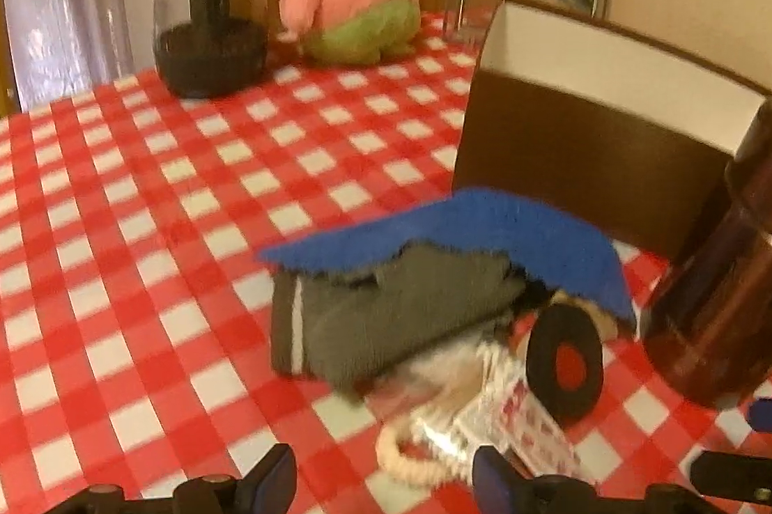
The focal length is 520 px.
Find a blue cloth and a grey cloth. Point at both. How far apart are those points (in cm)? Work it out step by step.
Blue cloth: pixel (559, 251), depth ≈ 31.3 cm
Grey cloth: pixel (343, 329), depth ≈ 27.4 cm
Offset in the image plane ≈ 14.0 cm
Depth offset = 31.3 − 27.4 = 3.9 cm
Distance = √(offset in the image plane² + depth offset²) = √(14.0² + 3.9²) = 14.5 cm
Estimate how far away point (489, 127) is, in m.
0.36
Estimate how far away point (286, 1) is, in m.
0.45
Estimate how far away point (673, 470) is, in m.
0.29
